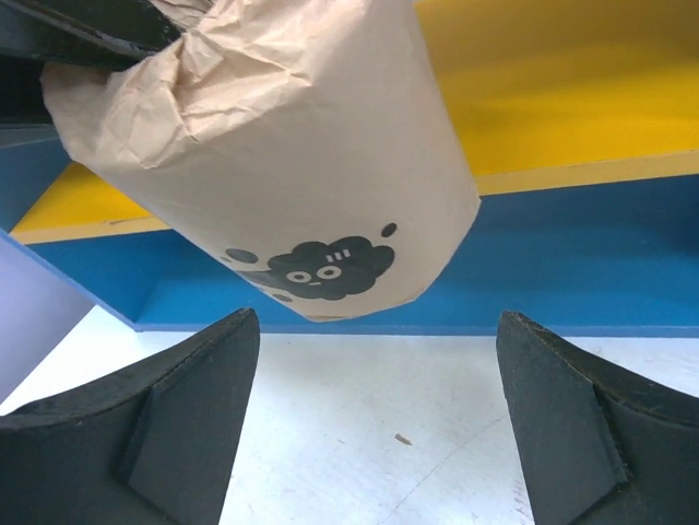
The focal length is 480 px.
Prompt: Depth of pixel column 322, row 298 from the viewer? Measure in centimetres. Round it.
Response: 17 centimetres

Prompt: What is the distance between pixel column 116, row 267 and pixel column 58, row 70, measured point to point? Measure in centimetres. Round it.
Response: 34 centimetres

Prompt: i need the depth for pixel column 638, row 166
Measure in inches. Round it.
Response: 7 inches

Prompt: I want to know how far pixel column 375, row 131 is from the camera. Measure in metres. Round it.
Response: 0.12 metres

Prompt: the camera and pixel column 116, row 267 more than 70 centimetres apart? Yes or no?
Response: no

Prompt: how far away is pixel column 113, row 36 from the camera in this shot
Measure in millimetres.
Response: 127 millimetres

